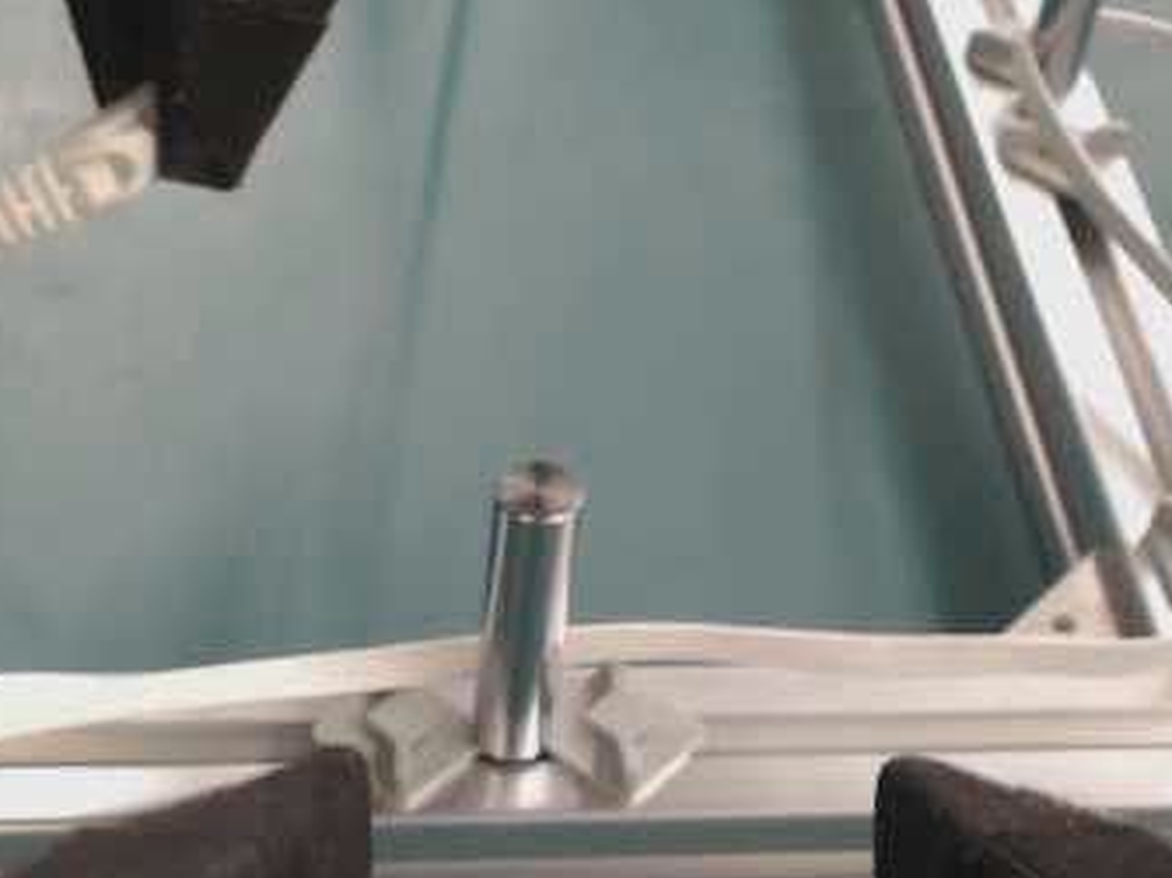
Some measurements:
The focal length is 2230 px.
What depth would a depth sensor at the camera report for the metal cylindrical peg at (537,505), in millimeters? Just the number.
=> 291
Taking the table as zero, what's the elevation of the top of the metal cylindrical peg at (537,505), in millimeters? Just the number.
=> 78
